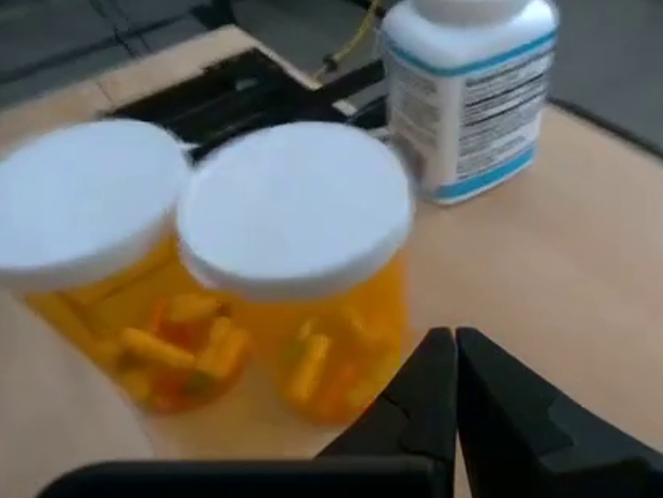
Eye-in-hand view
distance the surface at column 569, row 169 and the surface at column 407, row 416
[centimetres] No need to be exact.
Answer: 15 centimetres
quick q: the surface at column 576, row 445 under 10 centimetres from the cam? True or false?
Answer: true
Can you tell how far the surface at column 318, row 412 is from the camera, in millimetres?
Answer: 135 millimetres
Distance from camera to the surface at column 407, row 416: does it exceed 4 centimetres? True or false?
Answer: true
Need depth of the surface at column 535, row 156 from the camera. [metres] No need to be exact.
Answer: 0.19 metres
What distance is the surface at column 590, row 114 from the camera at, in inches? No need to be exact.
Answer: 66 inches
